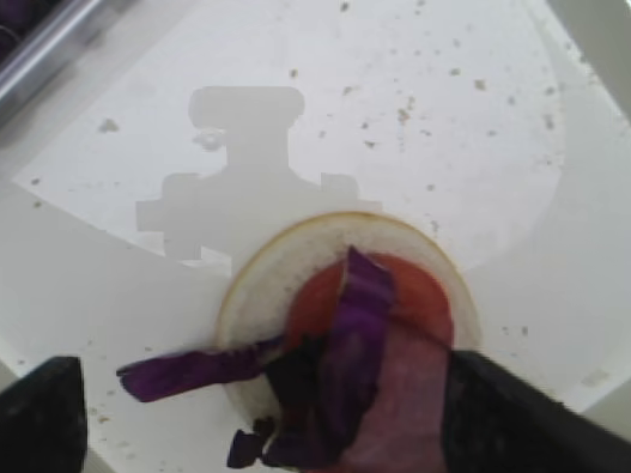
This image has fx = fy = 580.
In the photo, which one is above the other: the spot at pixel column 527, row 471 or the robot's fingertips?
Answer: The robot's fingertips.
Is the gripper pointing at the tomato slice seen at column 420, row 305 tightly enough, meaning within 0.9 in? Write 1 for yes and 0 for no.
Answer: 0
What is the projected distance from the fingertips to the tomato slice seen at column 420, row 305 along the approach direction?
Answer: 3.0 in.
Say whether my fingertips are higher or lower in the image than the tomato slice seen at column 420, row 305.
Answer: Lower.
